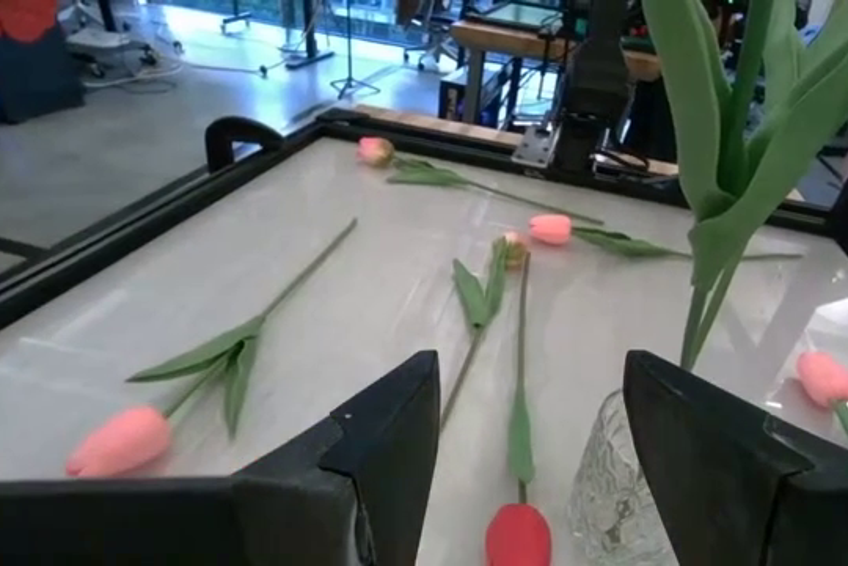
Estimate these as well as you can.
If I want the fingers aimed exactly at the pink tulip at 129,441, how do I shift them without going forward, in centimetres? Left by 19.4 cm, down by 10.7 cm
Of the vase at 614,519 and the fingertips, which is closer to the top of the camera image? The fingertips
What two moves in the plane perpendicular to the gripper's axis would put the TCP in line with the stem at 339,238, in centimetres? Left by 15.4 cm, down by 6.9 cm
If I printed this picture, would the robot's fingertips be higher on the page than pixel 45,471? Yes
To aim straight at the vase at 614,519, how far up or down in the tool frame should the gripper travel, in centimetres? Down by 12.8 cm
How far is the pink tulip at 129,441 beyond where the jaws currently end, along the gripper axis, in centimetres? ~12.0 cm
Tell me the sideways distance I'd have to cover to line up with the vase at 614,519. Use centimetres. Right by 5.0 cm
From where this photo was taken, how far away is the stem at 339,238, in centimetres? ~49.7 cm
